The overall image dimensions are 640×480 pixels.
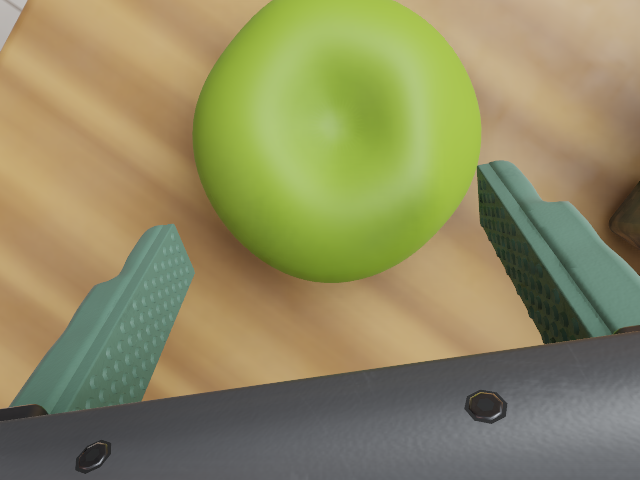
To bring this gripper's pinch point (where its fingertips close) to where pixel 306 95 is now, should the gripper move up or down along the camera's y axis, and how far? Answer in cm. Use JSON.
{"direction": "up", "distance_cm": 4.7}

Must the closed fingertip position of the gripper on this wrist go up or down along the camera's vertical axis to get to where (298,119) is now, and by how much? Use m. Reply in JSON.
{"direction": "up", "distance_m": 0.038}

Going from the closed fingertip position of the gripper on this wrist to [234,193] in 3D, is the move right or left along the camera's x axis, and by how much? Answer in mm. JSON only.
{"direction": "left", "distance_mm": 33}

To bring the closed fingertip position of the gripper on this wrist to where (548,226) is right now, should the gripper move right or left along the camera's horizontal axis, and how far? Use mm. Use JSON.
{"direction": "right", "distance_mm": 48}

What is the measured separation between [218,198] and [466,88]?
0.105 m

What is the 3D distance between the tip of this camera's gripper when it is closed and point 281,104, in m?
0.049

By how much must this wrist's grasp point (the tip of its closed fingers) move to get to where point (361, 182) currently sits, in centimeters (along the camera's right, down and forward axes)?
(1.3, -1.5, 2.0)

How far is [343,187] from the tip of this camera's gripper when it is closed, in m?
0.025

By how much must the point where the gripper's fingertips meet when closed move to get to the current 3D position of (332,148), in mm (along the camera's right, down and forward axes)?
(3, -29, 28)

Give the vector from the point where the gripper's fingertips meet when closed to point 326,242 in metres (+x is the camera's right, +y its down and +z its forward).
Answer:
(0.001, 0.007, 0.022)

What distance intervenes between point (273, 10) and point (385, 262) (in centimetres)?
10.1

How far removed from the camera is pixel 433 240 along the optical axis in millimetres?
241

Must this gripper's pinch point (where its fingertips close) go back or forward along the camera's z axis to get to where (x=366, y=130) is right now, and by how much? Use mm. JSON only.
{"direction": "forward", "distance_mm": 26}

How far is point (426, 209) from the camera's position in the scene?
17.6 centimetres

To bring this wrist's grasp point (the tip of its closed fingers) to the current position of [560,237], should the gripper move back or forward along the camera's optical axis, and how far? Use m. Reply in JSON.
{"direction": "back", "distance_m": 0.051}

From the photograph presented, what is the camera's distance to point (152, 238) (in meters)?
0.145

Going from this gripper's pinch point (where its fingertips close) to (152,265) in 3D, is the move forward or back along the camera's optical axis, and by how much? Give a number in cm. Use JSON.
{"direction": "back", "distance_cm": 1.8}

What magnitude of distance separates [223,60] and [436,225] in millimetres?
102

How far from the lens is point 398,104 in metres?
0.172

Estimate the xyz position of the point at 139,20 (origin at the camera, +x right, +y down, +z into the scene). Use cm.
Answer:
(-9.2, -11.2, 24.6)
